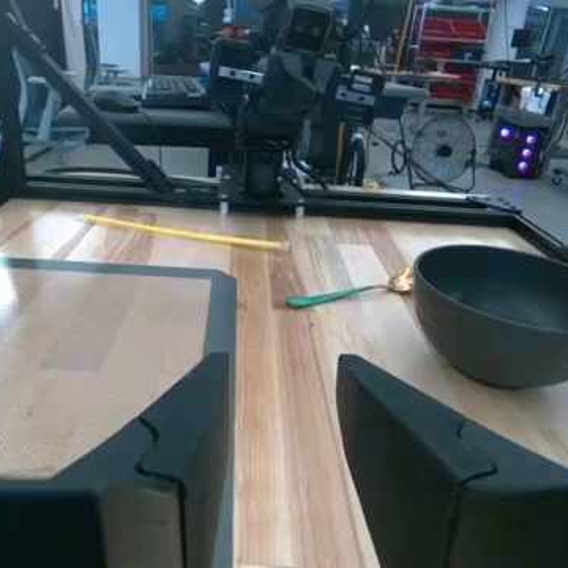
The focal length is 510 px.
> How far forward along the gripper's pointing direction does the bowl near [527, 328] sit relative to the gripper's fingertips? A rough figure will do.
8 in.
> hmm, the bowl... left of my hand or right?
Right!
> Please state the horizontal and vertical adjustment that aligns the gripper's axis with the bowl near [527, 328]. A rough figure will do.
7 in to the right, 3 in down.
